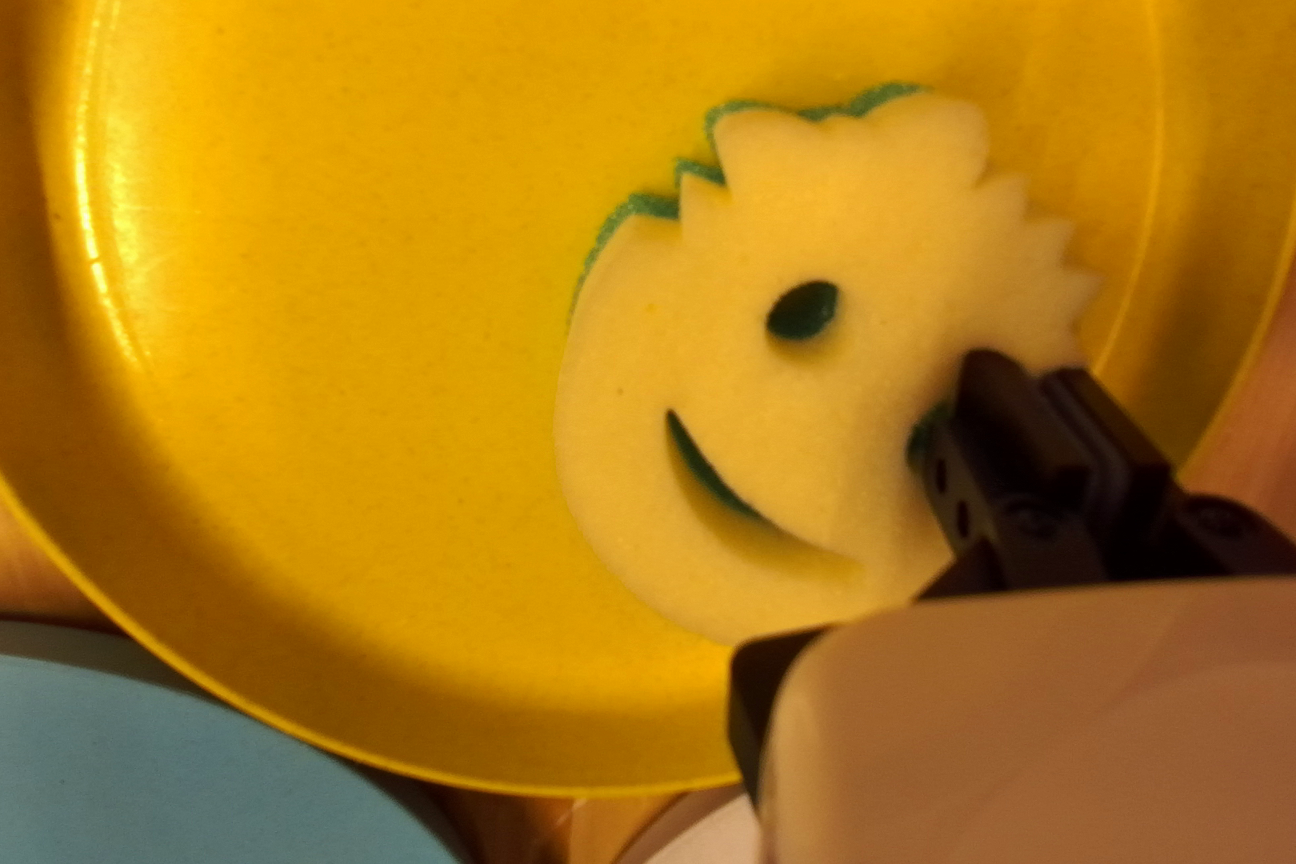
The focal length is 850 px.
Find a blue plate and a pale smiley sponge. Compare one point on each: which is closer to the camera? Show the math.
Blue plate: pixel (86, 766), depth ≈ 20.7 cm
Pale smiley sponge: pixel (881, 211), depth ≈ 14.1 cm
Comparison: 14.1 < 20.7
Closer: pale smiley sponge
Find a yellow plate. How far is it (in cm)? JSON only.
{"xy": [262, 199], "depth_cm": 15.9}
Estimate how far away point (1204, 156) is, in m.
0.173
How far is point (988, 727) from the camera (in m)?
0.067
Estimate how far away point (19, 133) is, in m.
0.146
